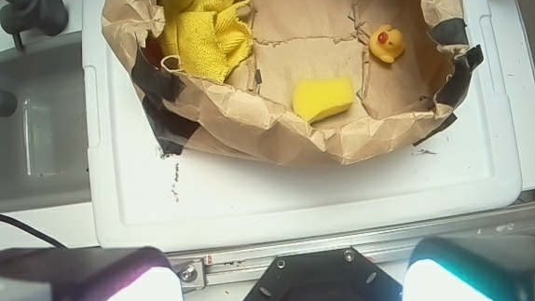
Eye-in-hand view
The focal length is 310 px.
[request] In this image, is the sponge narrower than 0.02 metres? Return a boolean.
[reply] False
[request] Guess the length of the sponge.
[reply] Measured end to end, the sponge is approximately 0.054 metres.
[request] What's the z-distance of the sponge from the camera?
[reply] In this image, the depth of the sponge is roughly 0.266 metres.
